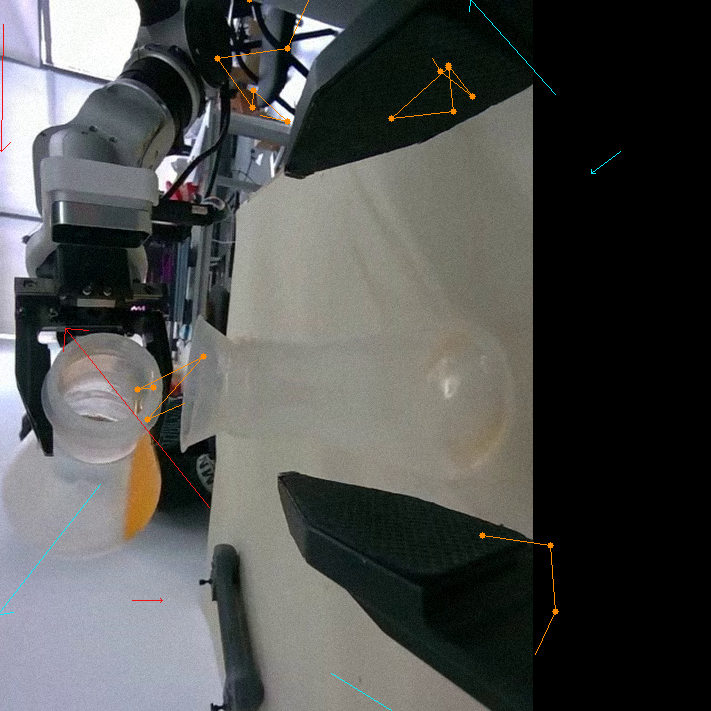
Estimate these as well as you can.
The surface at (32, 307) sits twenty-one centimetres from the camera.
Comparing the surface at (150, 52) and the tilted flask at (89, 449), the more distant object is the surface at (150, 52).
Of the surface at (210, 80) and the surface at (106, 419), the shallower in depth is the surface at (106, 419).
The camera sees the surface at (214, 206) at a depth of twenty-two centimetres.
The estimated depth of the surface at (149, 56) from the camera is thirty-one centimetres.
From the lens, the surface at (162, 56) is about thirty-one centimetres away.
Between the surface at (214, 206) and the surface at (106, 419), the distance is twelve centimetres.
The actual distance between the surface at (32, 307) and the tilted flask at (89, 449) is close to eight centimetres.
